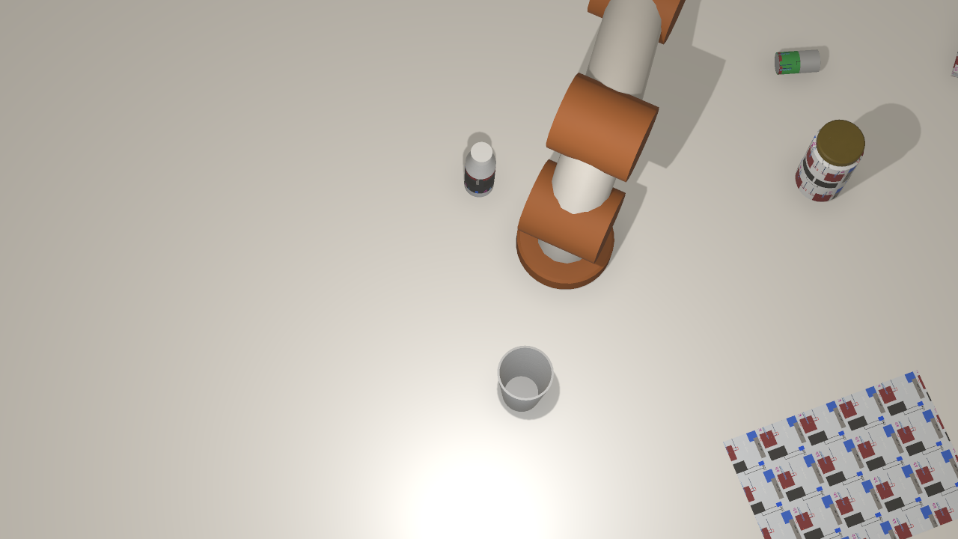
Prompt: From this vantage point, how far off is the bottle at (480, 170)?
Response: approx. 2.46 m

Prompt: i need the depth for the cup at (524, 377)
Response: approx. 2.46 m

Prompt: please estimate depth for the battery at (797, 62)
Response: approx. 2.60 m

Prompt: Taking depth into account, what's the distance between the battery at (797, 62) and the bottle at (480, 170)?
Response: approx. 0.51 m

